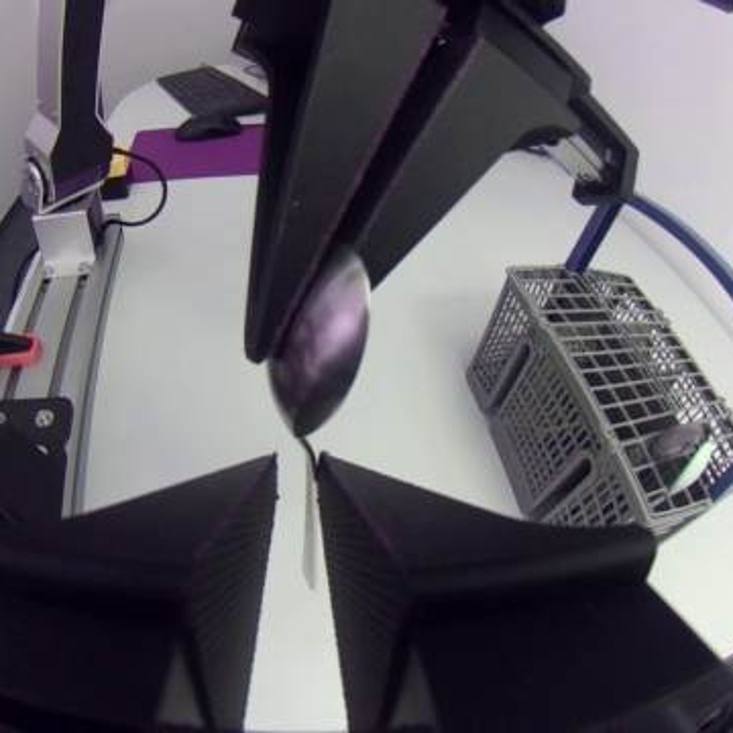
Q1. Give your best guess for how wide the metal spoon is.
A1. ~1.4 centimeters

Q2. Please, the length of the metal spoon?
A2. ~3.1 centimeters

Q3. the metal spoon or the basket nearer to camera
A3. the metal spoon

